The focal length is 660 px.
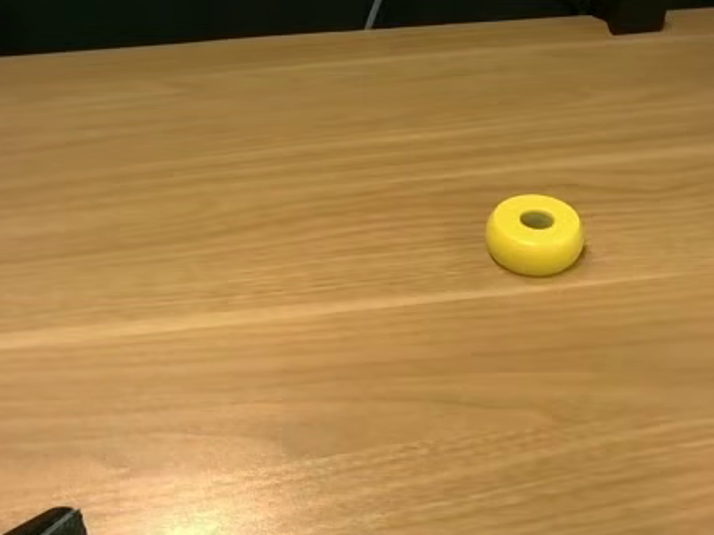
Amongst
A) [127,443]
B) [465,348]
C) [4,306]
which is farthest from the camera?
[4,306]

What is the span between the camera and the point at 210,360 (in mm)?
292

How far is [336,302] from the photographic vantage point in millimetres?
315

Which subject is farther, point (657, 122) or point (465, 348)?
point (657, 122)

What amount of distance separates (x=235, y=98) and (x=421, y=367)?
294 millimetres

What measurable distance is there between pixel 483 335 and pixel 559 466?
7.3cm

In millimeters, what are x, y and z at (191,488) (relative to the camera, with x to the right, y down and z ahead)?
(-61, 81, 241)

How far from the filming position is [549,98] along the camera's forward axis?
0.47m

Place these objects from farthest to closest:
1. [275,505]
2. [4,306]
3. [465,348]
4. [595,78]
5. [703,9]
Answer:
[703,9] → [595,78] → [4,306] → [465,348] → [275,505]

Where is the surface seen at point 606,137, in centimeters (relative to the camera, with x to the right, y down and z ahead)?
(16.1, -8.3, 42.2)

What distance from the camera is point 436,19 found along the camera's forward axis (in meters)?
0.63

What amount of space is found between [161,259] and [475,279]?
162 mm

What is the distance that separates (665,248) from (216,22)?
45.1cm

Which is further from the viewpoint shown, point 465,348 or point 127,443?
point 465,348

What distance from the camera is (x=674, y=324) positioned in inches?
11.39

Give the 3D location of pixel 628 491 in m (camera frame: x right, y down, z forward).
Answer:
(0.098, 0.081, 0.226)

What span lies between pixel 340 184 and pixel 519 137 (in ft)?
0.41

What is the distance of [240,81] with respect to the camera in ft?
1.70

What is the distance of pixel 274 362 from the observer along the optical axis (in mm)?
288

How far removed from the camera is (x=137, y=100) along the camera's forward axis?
503mm

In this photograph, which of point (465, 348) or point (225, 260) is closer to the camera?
point (465, 348)

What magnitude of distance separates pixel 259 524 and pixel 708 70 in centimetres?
46.9

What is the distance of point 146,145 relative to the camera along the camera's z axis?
17.59 inches
